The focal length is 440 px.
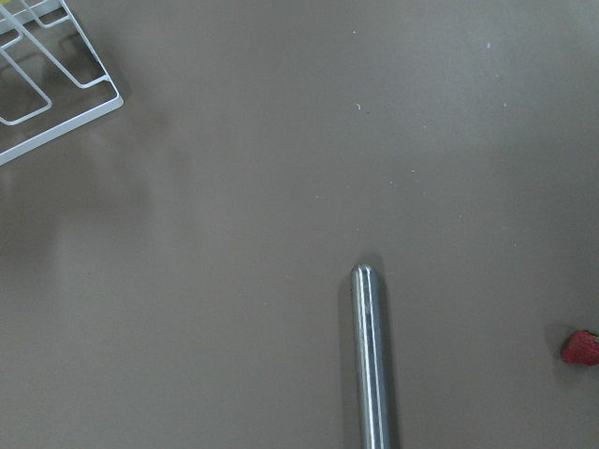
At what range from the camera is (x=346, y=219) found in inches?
15.99

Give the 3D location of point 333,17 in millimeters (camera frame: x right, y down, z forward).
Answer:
(35, -220, 455)

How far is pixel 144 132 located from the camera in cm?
40.9

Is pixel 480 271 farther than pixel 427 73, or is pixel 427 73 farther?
pixel 427 73

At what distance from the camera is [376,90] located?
440 millimetres

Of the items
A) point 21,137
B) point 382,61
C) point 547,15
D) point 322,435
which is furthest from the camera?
point 547,15

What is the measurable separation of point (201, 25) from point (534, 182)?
36.9 cm

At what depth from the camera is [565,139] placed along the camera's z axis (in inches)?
17.53

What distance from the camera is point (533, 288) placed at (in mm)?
406

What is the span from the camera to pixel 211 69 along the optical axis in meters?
0.43

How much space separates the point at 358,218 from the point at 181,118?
0.636 feet

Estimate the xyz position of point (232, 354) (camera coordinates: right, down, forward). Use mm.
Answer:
(-57, 108, 370)

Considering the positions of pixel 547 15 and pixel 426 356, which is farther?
pixel 547 15

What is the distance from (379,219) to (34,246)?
0.31 m

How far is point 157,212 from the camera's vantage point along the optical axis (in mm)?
392

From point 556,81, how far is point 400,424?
1.258ft

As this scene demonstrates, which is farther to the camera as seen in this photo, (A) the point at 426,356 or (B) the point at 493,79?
(B) the point at 493,79

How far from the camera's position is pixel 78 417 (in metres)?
0.35

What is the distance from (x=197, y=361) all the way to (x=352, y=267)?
0.16m

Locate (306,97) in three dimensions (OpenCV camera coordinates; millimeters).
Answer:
(6, -128, 431)

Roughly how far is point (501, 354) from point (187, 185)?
322 mm

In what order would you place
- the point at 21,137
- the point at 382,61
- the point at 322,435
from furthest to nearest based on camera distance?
the point at 382,61 → the point at 21,137 → the point at 322,435

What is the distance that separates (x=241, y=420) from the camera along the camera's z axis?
1.176 ft
